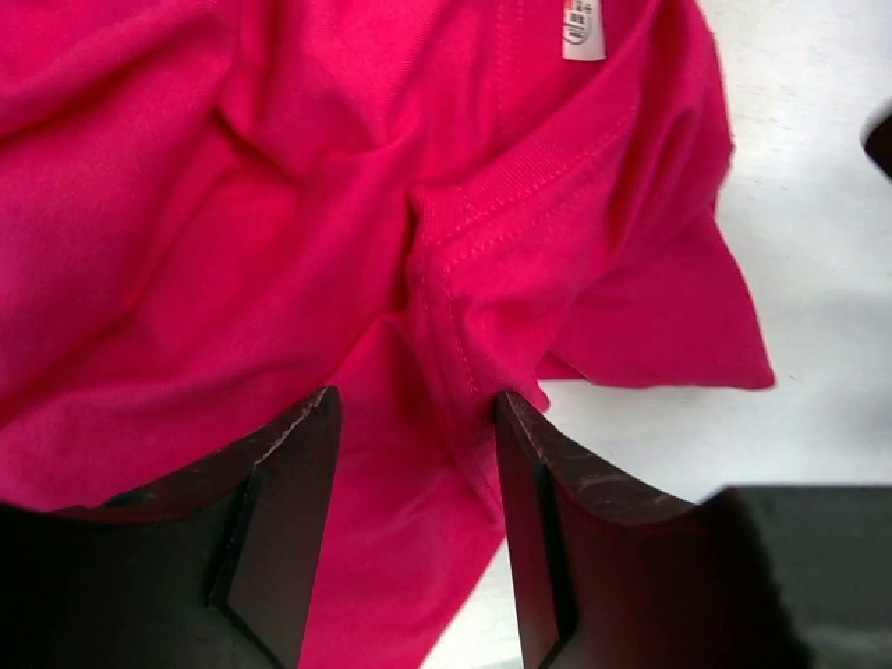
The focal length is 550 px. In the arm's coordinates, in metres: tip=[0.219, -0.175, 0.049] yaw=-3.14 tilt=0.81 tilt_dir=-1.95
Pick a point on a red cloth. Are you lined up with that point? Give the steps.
Red cloth: at (268, 201)
Where the gripper would land, going straight down: (398, 388)
Offset right in the picture ~ -0.035 m
Offset up in the picture ~ 0.054 m
Picture right, in the arm's axes = (cos(yaw), sin(yaw)) = (cos(-3.14), sin(-3.14)) = (-1.000, -0.002)
Picture up, in the arm's axes = (-sin(yaw), cos(yaw)) = (0.002, -1.000)
Move = offset right * picture right + offset up * picture up = -0.035 * (-1.000, -0.002) + 0.054 * (0.002, -1.000) = (0.035, -0.054) m
Goal = tip + move = (0.219, -0.175) + (0.035, -0.054) = (0.254, -0.229) m
Length of the move = sqrt(0.035**2 + (-0.054)**2) = 0.064 m
Lined up (within 0.02 m)? 0.064 >= 0.02, so no
